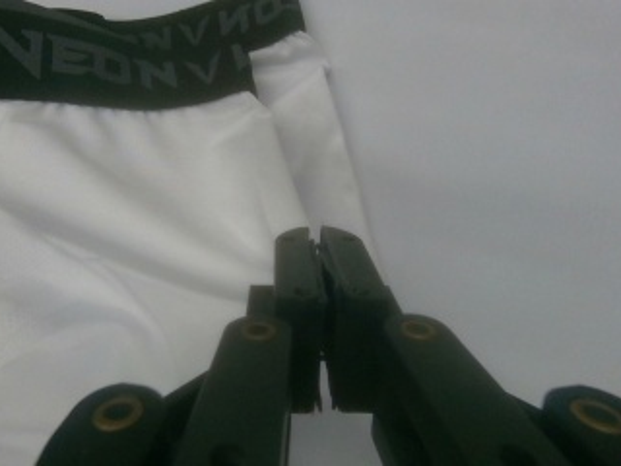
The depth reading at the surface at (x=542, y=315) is 18 cm.
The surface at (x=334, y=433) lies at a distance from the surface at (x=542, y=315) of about 10 cm.
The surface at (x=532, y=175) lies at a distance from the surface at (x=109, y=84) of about 20 cm.
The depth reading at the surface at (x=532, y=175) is 19 cm.
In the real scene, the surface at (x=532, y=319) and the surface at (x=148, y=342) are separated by 16 cm, point to point.
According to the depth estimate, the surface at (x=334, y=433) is 17 cm from the camera.
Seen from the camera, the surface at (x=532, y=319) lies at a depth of 18 cm.
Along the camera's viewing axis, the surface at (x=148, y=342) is 18 cm out.
